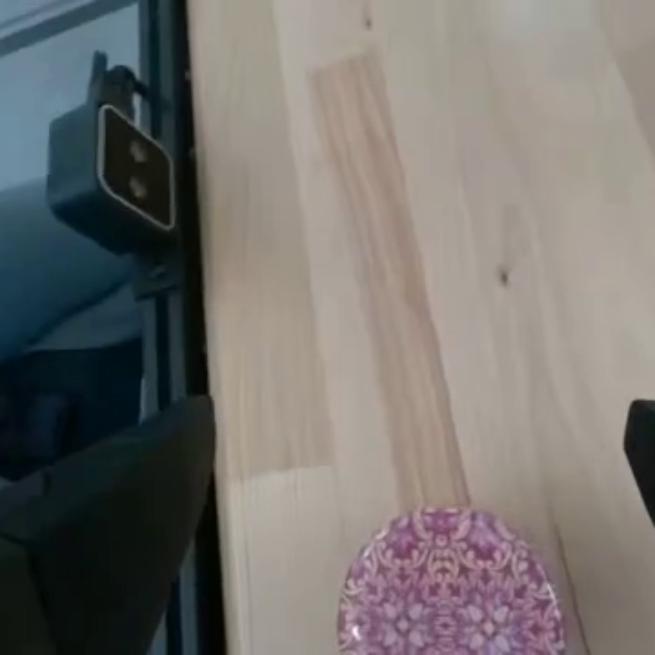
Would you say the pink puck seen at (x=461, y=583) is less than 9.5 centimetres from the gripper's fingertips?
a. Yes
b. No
a
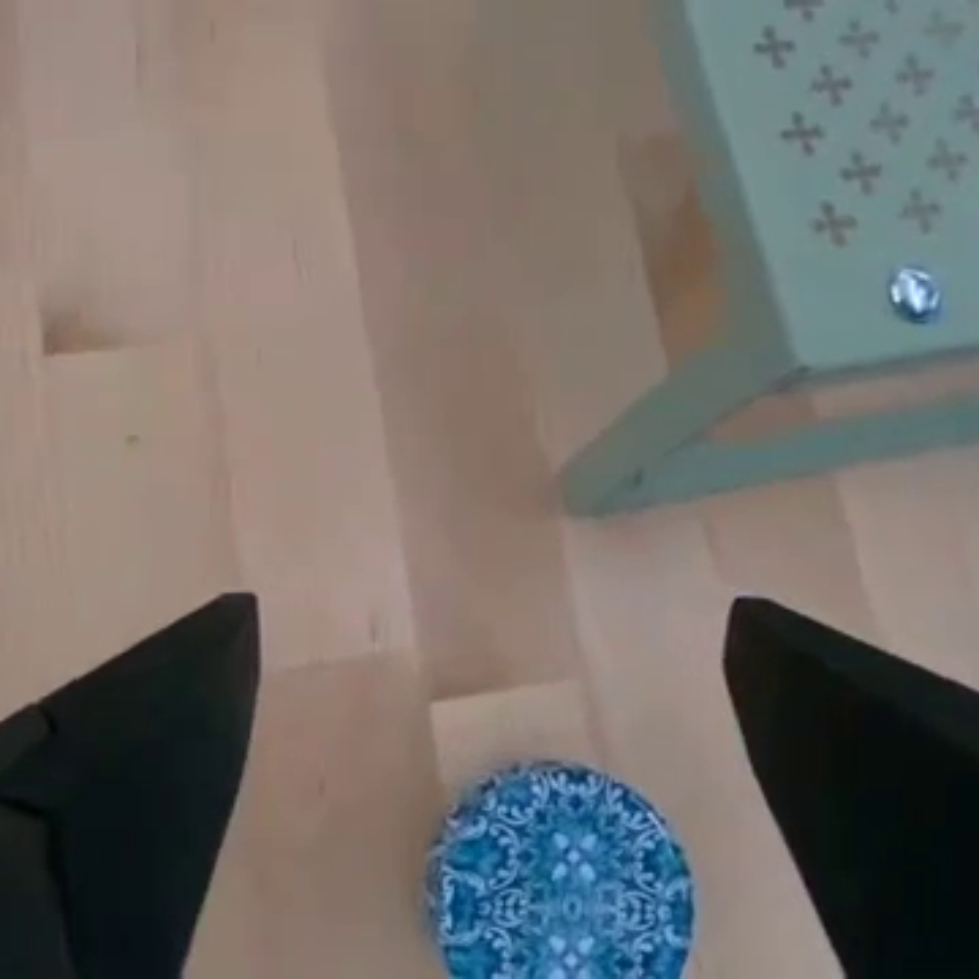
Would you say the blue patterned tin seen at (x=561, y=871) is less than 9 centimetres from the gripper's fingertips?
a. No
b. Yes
a
